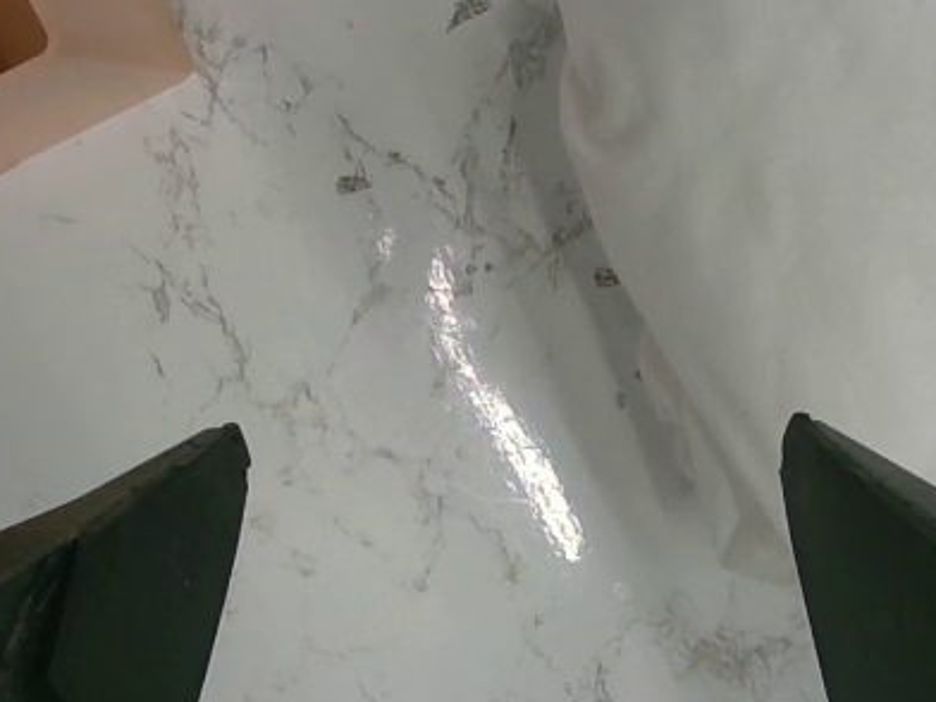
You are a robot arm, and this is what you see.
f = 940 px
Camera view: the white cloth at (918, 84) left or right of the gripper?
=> right
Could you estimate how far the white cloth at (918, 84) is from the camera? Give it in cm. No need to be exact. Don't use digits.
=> twenty-three centimetres
